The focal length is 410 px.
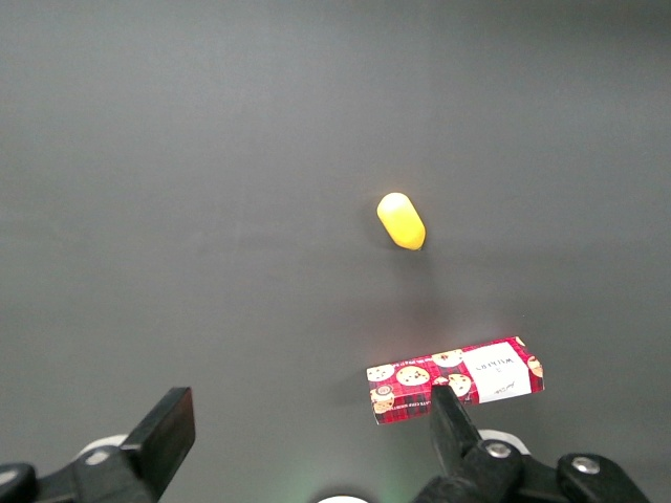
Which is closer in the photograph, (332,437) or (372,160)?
(372,160)

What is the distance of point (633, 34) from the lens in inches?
20.77

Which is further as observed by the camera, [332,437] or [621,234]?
[332,437]

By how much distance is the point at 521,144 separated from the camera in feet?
1.83

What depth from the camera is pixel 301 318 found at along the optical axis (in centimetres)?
61.5

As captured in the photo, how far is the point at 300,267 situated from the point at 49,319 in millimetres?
389

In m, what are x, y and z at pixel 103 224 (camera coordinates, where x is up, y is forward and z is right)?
(0.046, 0.582, -0.338)

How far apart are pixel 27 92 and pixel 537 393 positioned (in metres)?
0.87

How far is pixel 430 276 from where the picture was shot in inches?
23.60

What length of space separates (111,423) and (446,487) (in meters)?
0.75

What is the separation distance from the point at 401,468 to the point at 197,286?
0.45m

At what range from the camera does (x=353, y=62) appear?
1.743 ft

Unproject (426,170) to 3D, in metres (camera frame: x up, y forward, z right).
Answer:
(0.121, 0.566, 0.122)

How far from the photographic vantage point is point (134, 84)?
1.770ft

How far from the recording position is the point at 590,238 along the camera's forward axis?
58.8 centimetres

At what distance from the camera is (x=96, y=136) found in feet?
1.82

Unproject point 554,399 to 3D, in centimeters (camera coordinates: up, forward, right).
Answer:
(-22.8, 64.6, 34.5)

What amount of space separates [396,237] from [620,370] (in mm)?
423

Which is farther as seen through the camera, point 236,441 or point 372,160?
point 236,441

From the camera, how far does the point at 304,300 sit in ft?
2.00

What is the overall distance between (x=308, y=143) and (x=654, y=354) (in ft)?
2.03

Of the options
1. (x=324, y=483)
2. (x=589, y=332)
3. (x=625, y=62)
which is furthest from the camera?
(x=324, y=483)

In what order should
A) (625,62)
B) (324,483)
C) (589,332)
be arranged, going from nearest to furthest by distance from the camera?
(625,62)
(589,332)
(324,483)
